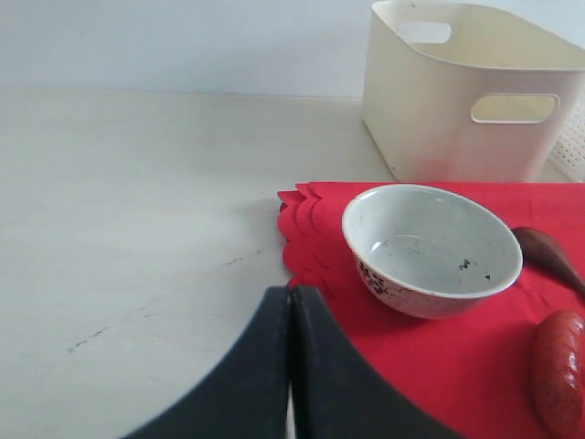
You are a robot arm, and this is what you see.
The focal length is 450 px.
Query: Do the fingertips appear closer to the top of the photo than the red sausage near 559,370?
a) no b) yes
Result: b
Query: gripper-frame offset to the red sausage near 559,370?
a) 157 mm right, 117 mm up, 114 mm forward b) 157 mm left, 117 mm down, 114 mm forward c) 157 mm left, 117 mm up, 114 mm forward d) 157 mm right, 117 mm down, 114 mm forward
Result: d
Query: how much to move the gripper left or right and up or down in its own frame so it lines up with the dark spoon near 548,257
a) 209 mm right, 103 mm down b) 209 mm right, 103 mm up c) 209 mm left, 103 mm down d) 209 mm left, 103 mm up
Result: a
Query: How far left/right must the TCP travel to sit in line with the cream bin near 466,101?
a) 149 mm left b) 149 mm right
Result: b
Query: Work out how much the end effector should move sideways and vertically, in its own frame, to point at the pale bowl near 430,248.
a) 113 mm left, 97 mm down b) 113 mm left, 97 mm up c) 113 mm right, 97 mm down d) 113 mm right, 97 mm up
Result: c
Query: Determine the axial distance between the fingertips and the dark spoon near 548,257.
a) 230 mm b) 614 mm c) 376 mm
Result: a
